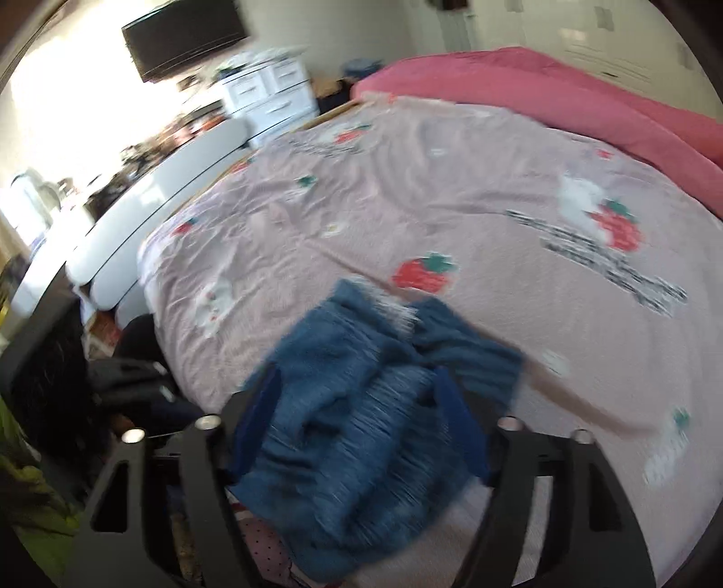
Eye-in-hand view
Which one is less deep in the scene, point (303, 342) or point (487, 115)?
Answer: Point (303, 342).
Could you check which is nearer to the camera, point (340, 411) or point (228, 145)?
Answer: Point (340, 411).
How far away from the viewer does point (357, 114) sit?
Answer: Approximately 70.8 cm.
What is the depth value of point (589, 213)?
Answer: Approximately 25.3 cm.
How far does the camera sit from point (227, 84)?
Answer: Approximately 104.6 cm.
